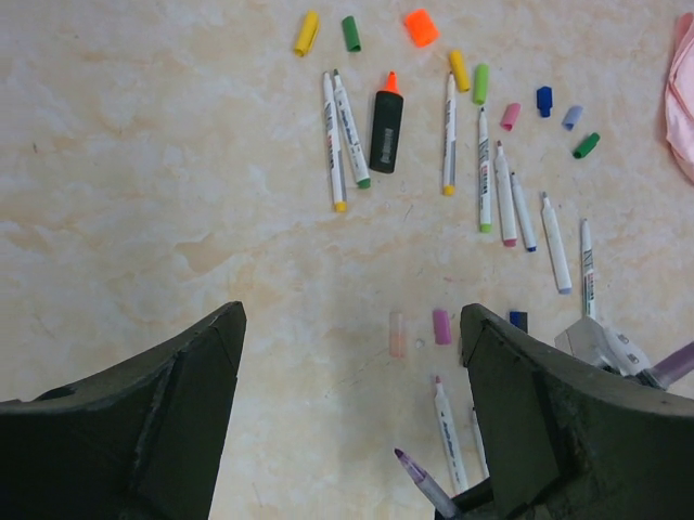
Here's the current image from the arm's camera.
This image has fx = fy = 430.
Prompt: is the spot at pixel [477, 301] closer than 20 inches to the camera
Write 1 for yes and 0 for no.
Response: 1

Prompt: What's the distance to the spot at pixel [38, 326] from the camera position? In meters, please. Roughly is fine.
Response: Roughly 0.28 meters.

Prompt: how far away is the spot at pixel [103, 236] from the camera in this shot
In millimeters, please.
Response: I'd estimate 303 millimeters.

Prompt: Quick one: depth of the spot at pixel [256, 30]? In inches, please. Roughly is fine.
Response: The camera is 14 inches from the spot at pixel [256, 30].

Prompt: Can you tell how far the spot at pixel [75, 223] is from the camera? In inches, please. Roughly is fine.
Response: Roughly 12 inches from the viewpoint.

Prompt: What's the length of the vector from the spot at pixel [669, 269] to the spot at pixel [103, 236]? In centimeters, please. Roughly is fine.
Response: Roughly 62 centimeters in a straight line.

